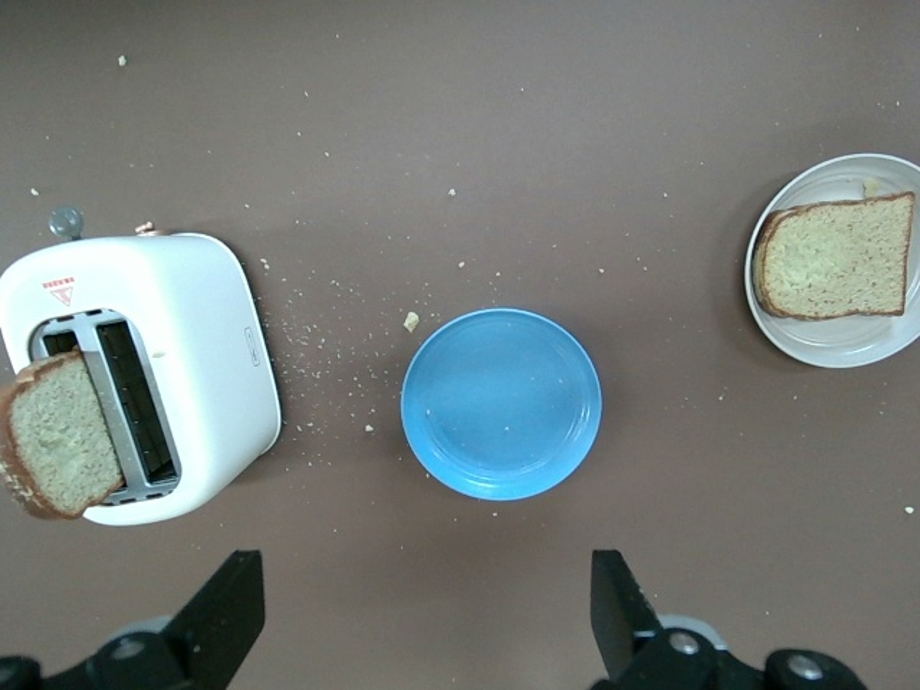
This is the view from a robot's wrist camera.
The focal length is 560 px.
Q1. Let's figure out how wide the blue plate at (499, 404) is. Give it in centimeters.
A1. 19.7 cm.

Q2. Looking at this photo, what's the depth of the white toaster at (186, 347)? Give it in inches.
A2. 16.4 in.

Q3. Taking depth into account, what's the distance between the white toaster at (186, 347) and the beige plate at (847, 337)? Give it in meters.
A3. 0.597 m.

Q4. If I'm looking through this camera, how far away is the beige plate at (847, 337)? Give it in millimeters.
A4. 540 mm.

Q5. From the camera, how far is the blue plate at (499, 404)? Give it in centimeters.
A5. 56.6 cm.

